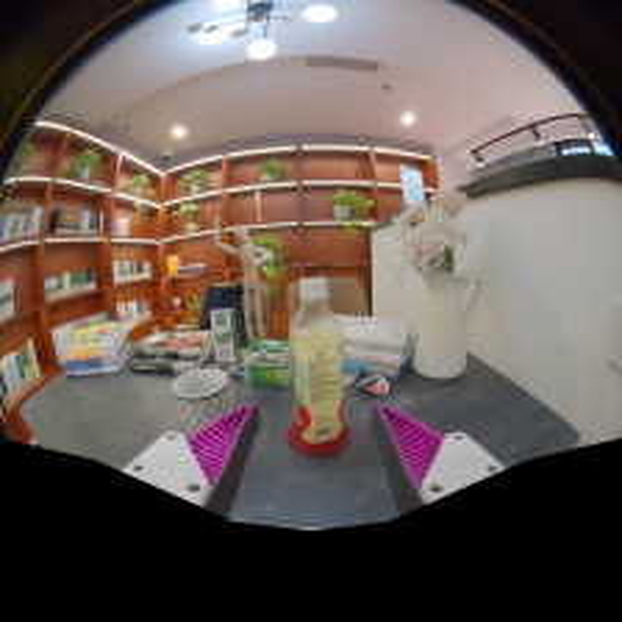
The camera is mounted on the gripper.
Let me know the depth of the pale yellow plastic bottle. No need to be exact.
25 centimetres
For a two-finger grasp, how wide is the pale yellow plastic bottle? No need to be exact.
5 centimetres
